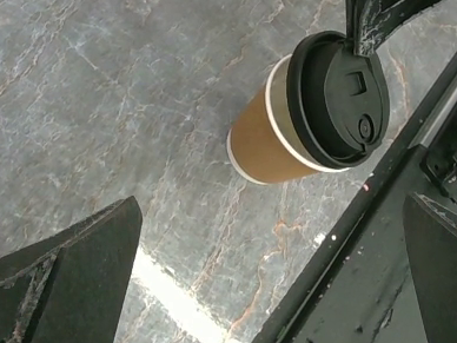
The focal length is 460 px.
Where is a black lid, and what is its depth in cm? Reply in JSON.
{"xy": [337, 94], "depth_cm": 27.3}
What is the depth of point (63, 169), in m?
0.307
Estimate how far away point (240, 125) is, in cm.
34.7
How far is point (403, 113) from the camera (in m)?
0.506
